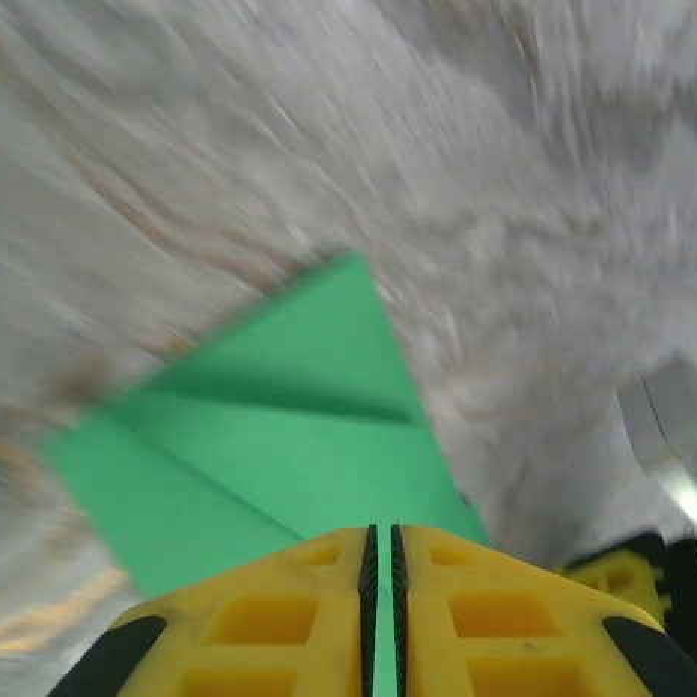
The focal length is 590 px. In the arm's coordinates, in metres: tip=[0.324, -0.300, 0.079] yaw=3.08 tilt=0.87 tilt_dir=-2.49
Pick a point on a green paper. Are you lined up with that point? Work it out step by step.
Green paper: at (280, 437)
Where the gripper would land if lowered straight down: (204, 498)
Offset right in the picture ≈ 0.021 m
Offset up in the picture ≈ 0.013 m
Picture right, in the arm's axes = (cos(yaw), sin(yaw)) = (cos(3.08), sin(3.08)) = (-0.998, 0.062)
Picture up, in the arm's axes = (-sin(yaw), cos(yaw)) = (-0.062, -0.998)
Move = offset right · picture right + offset up · picture up = 0.021 · (-0.998, 0.062) + 0.013 · (-0.062, -0.998) = (-0.022, -0.012) m
New position = tip + move = (0.324, -0.300) + (-0.022, -0.012) = (0.302, -0.312) m
Distance to move = √((-0.022)² + (-0.012)²) = 0.025 m
Lined up (within 0.02 m)? 0.025 ≥ 0.02, so no
